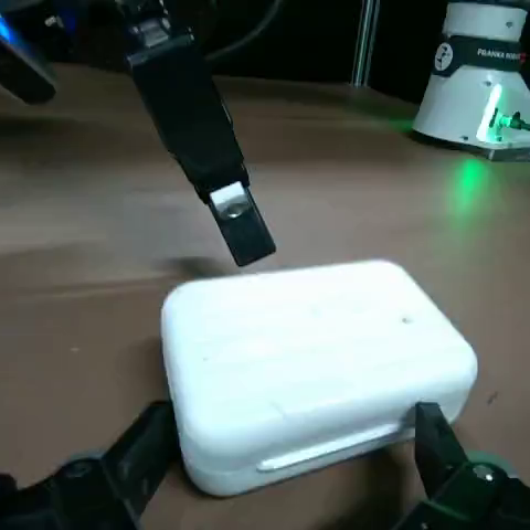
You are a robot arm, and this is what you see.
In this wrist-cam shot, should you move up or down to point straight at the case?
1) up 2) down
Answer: 1) up
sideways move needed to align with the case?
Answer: 0.2 centimeters to the right
